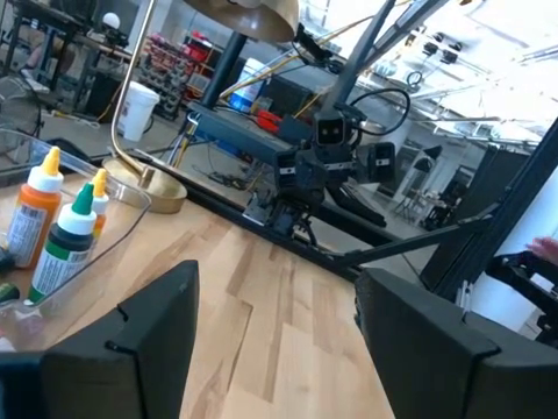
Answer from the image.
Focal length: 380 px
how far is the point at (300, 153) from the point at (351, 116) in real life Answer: 12.1 centimetres.
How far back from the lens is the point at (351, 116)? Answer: 62.9 centimetres.
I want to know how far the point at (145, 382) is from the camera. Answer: 6.0 centimetres.
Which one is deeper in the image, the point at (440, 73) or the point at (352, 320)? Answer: The point at (440, 73).
